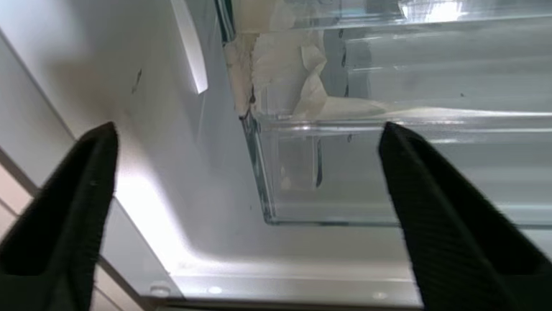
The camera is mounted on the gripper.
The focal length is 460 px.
The depth of the point at (205,258) is two hundred twenty-seven millimetres.
The image puts the point at (382,244) at a depth of two hundred twenty-seven millimetres.
The z-distance from the camera to the point at (393,255) is two hundred twenty-seven millimetres.
